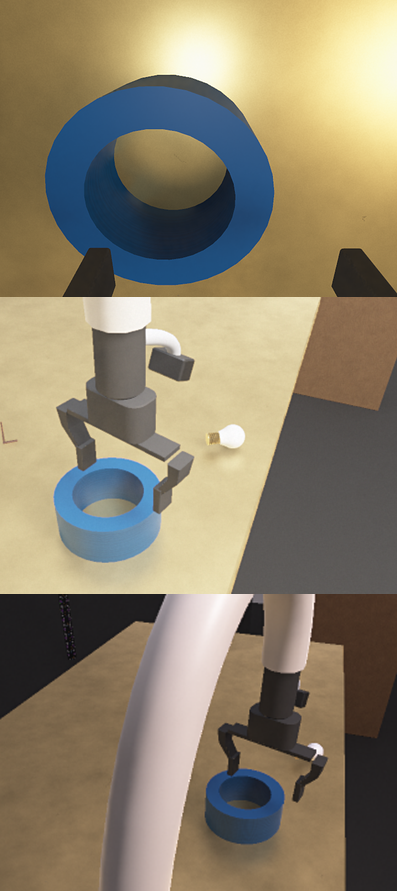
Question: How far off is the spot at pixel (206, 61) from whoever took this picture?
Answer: Approximately 15.5 centimeters.

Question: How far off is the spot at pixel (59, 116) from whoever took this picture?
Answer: Approximately 16.8 centimeters.

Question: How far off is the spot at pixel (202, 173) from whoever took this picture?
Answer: Approximately 18.1 centimeters.

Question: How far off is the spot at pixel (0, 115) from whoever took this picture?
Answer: Approximately 16.9 centimeters.

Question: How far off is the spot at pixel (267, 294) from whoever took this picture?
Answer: Approximately 22.1 centimeters.

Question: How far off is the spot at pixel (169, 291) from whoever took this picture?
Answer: Approximately 22.2 centimeters.

